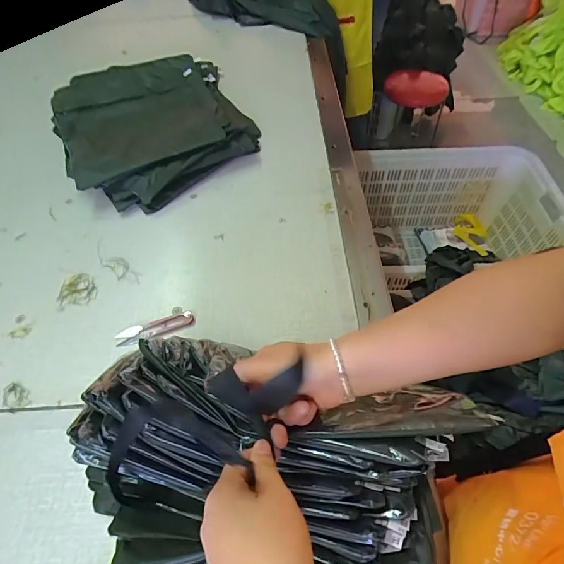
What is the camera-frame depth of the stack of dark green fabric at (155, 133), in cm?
72.3
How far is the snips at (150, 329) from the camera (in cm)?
50.2
